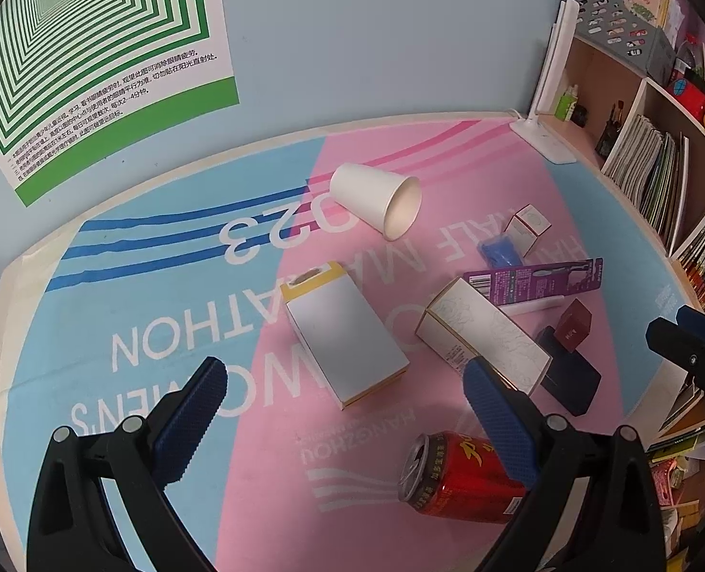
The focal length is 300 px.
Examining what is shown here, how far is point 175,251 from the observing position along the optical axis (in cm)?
31.0

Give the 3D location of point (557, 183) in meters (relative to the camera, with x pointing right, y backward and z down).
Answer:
(0.363, -0.407, -0.180)

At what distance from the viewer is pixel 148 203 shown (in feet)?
1.184

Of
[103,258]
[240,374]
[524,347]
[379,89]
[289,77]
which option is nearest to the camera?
[524,347]

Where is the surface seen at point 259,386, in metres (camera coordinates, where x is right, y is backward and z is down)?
(-0.079, -0.234, 0.086)

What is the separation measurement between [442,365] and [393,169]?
277 mm

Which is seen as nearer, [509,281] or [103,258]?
[509,281]

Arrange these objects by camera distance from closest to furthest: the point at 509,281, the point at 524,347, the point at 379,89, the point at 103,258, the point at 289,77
the point at 524,347, the point at 509,281, the point at 103,258, the point at 289,77, the point at 379,89

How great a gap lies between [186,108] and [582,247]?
2.074 ft

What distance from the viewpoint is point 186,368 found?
9.35 inches

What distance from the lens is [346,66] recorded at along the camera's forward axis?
39.1 cm

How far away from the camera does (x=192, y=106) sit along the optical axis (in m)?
0.350

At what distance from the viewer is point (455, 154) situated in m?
0.421

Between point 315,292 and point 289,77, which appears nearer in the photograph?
point 315,292

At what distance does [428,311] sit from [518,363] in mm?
84

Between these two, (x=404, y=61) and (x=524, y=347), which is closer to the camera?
(x=524, y=347)

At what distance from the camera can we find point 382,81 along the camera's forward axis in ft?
1.423

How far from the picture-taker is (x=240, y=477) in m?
0.191

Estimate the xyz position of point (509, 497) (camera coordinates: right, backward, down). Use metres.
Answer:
(0.102, -0.133, 0.136)

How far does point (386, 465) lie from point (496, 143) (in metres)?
0.538

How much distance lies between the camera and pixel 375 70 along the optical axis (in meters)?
0.411

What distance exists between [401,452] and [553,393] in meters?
0.155

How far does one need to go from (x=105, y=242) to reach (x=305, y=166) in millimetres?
325
